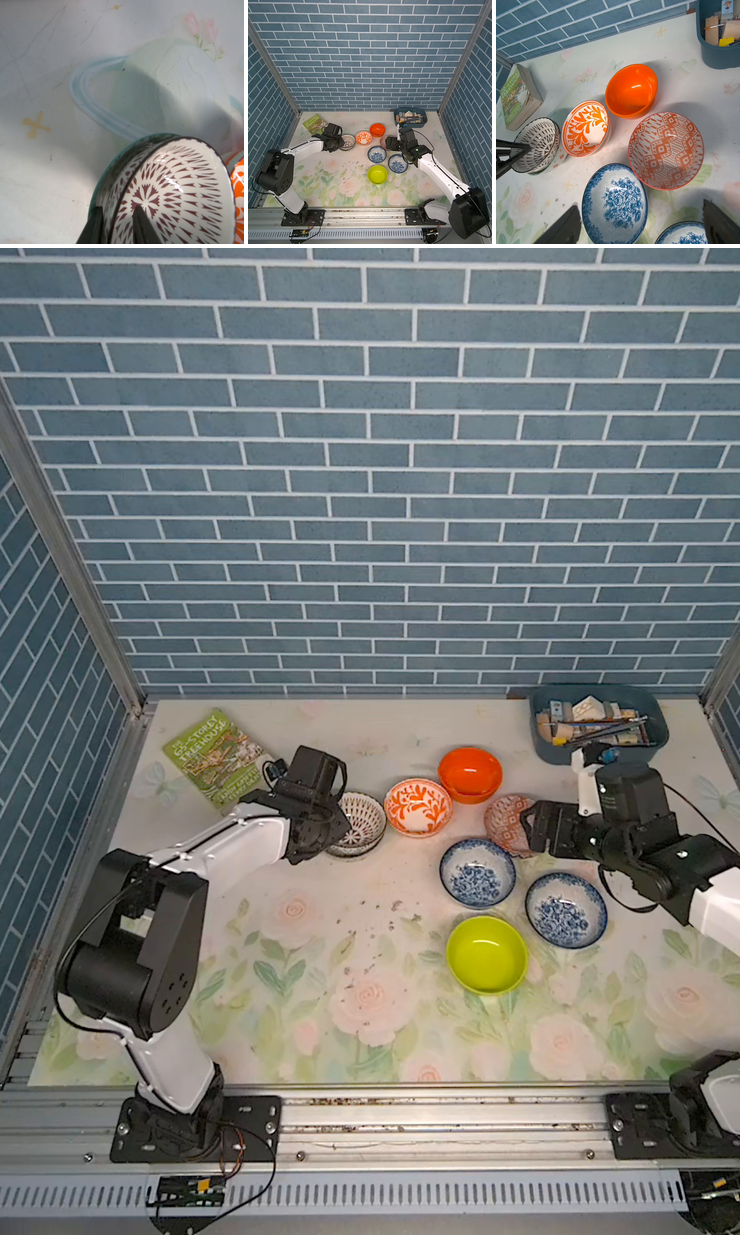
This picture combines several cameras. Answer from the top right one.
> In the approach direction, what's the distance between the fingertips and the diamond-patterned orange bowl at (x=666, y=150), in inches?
Estimated 6.4 in.
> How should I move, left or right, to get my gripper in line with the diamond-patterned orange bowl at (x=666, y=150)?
For the diamond-patterned orange bowl at (x=666, y=150), it's right.
